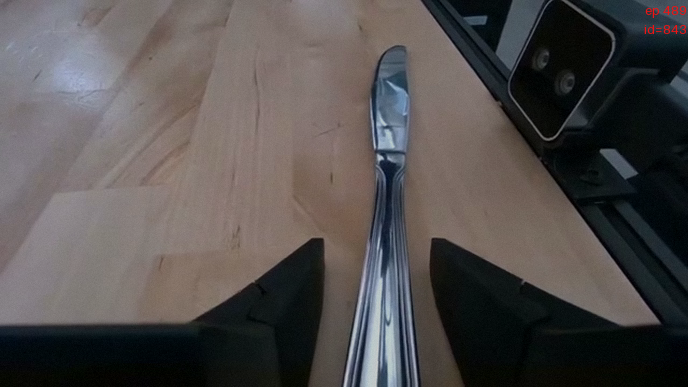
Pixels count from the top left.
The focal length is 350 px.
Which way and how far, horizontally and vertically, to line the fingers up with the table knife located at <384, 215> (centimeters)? Right 0.1 centimeters, up 1.6 centimeters.
